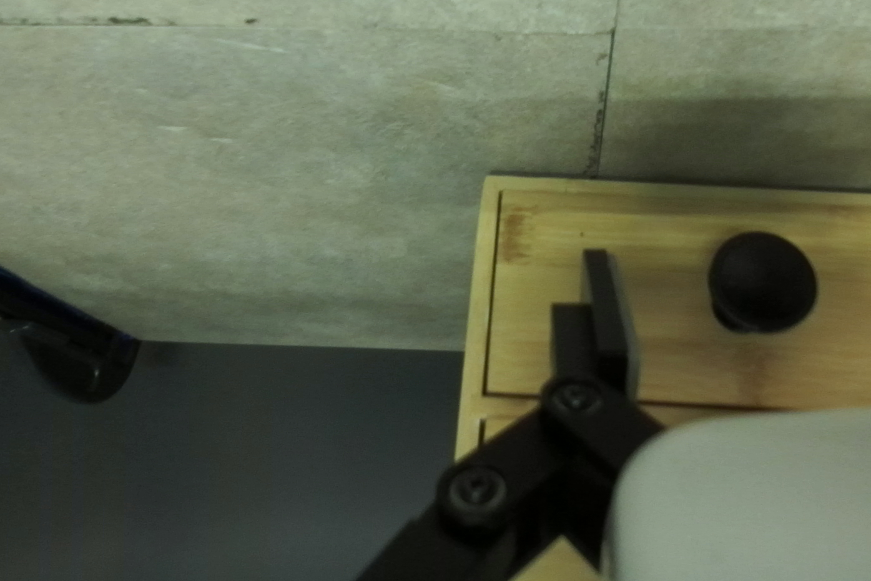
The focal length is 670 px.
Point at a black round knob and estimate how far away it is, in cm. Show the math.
Location: (761, 271)
Edges: (708, 282), (816, 282)
Apparent size = 816 - 708 = 108 px
Physical size ≈ 3.0 cm
Distance from the camera = focal length * physical size / apparent size = 670 * 3.0 / 108 = 18.6 cm
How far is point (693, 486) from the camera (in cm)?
7.3
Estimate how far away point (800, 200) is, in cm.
22.6
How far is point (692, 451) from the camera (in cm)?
7.7
